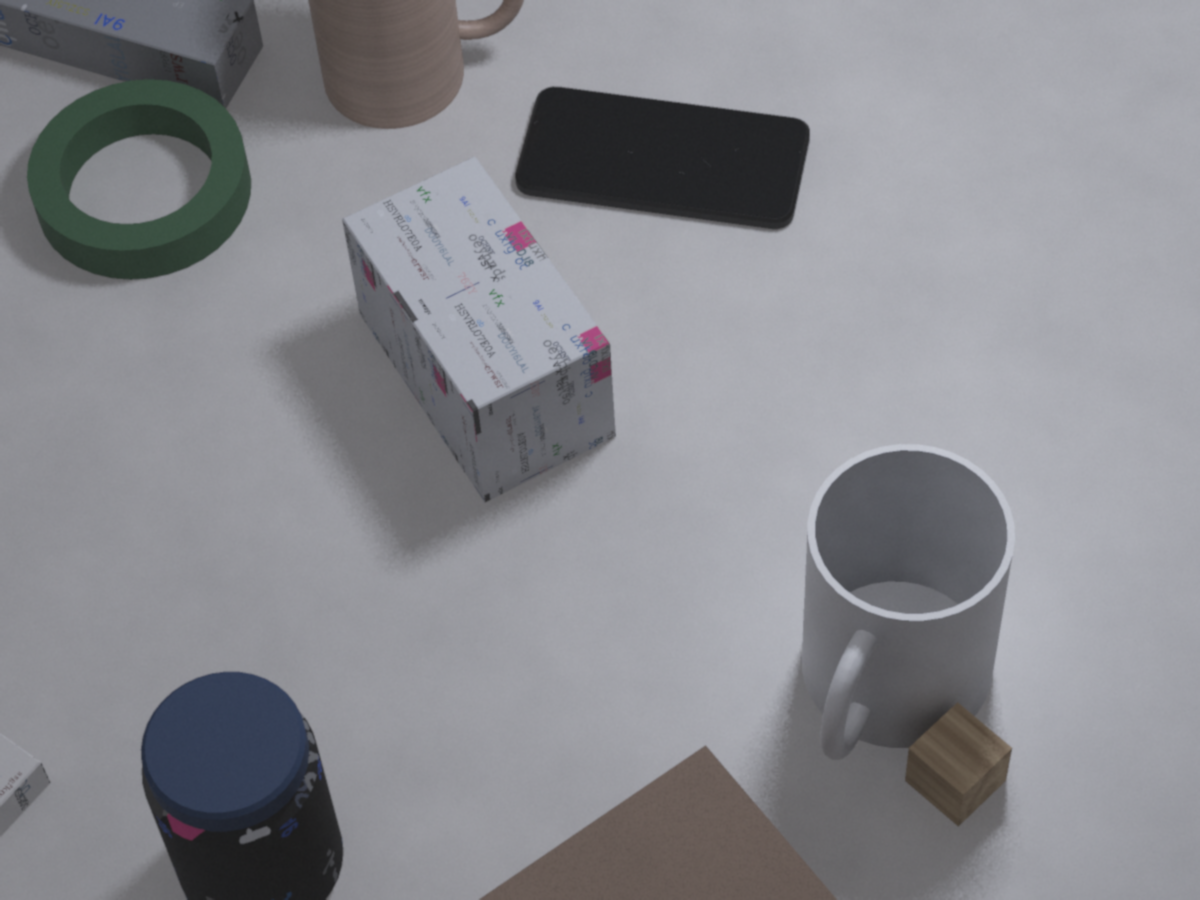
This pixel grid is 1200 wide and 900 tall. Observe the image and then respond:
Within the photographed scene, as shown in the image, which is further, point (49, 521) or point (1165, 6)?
point (1165, 6)

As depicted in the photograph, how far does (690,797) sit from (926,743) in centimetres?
10.5

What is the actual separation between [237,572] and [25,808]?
14.6cm

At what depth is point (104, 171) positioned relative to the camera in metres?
1.422

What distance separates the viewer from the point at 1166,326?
52.91 inches

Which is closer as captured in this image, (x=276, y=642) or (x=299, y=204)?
(x=276, y=642)

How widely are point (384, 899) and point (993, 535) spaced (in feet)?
0.992

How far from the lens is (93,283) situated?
4.537ft

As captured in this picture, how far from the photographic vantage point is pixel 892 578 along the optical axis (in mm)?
1266

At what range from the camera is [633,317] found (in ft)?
4.459

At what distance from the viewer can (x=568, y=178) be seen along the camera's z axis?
139.7 cm

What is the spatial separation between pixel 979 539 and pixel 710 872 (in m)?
0.186

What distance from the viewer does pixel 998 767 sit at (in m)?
1.193

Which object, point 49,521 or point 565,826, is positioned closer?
point 565,826

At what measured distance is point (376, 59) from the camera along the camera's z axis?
1.384m

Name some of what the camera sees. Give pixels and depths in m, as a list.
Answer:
- phone (663, 157): 1.402 m
- mug (904, 562): 1.254 m

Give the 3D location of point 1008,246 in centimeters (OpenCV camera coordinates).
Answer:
(20.0, -10.0, 137.4)

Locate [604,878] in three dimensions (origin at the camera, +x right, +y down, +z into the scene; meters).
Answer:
(0.002, 0.177, 1.156)
